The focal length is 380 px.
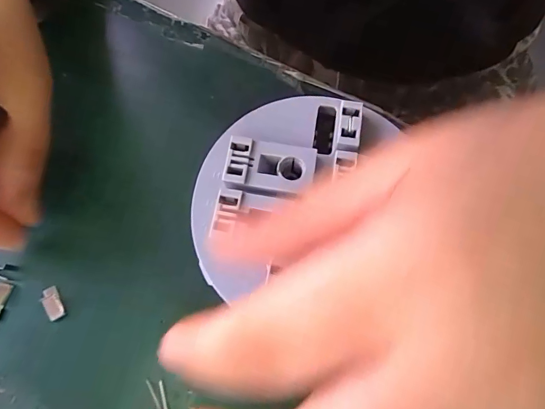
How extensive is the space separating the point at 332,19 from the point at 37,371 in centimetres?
29.9

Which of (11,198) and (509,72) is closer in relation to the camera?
(11,198)

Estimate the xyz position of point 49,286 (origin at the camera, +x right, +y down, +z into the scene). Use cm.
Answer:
(-9.7, 3.5, 16.6)

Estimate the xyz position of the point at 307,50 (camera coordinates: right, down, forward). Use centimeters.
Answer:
(3.0, -13.2, 31.5)

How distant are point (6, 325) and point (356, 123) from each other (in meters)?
0.171

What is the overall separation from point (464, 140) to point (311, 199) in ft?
0.138

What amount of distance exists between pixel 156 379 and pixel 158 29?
0.577ft

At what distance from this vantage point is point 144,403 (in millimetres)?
153

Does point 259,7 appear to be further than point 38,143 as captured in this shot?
Yes

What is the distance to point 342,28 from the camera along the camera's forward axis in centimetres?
29.9

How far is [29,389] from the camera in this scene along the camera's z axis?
0.156 m

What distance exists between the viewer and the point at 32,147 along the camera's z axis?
0.495ft

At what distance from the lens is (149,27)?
8.13 inches

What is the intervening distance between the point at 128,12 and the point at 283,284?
198 mm

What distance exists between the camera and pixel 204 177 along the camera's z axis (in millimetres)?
166

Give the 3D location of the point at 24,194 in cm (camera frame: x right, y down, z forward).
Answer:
(-10.0, -0.4, 15.2)

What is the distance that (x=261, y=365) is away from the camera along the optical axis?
0.080m

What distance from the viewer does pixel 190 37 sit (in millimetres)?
203

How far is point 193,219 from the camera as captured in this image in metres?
0.161

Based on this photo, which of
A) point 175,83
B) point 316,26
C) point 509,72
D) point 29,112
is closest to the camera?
point 29,112

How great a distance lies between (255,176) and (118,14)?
0.137m

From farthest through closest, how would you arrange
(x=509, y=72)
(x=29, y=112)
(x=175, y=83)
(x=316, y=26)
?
(x=509, y=72), (x=316, y=26), (x=175, y=83), (x=29, y=112)

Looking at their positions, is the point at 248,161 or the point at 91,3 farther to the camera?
the point at 91,3
